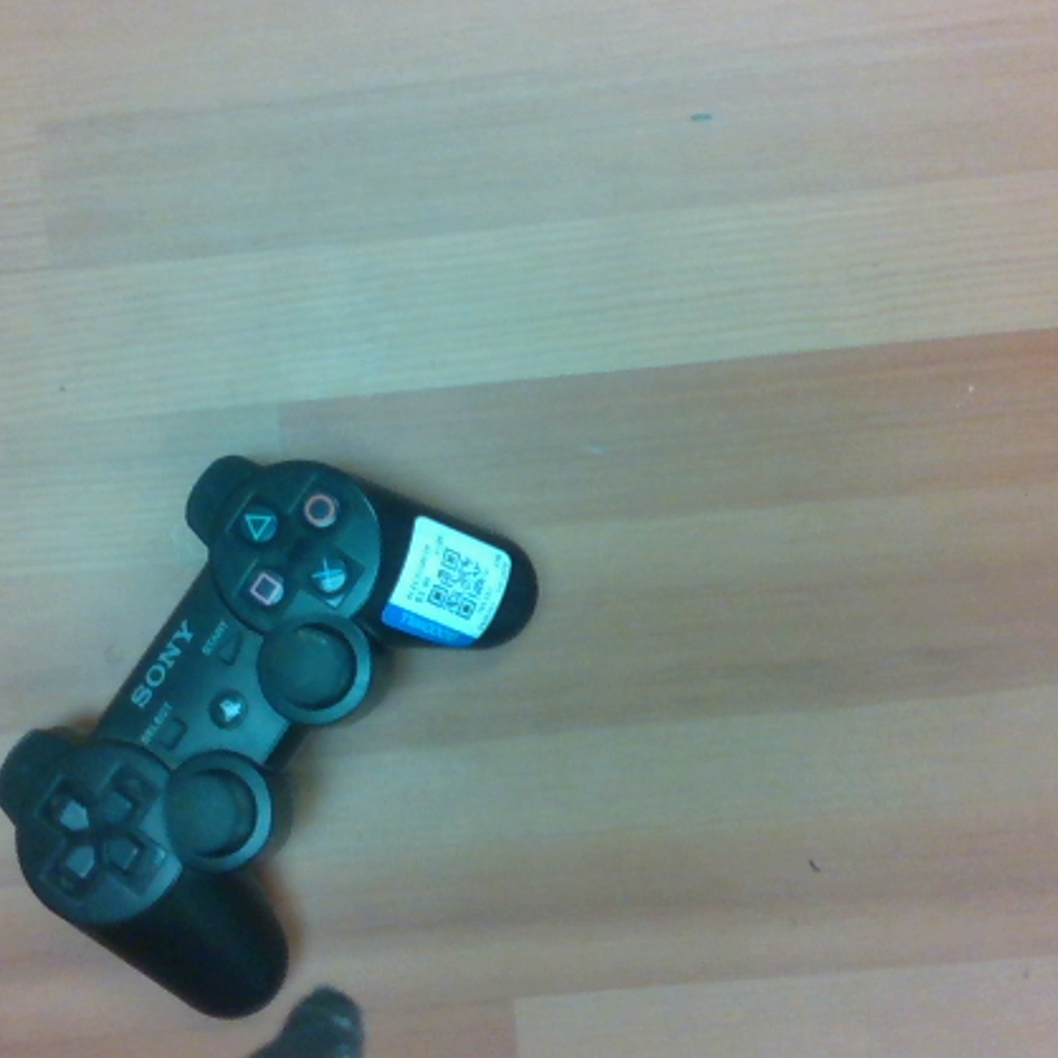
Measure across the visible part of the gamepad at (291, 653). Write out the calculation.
Actual span ≈ 13.2 cm
Endpoints: (98, 939), (398, 495)
Span in the image = √((398 − 98)² + (939 − 495)²) = 536 px
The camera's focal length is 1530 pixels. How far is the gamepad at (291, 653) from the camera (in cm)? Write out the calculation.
Depth = focal length × actual span / span in the image = 1530 × 13.2 / 536 = 37.7 cm
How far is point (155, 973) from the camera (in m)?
0.389
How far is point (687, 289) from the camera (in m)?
0.426
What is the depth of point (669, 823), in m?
0.420
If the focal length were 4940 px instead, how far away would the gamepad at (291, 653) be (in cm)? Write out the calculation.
Depth = focal length × actual span / span in the image = 4940 × 13.2 / 536 = 121.7 cm
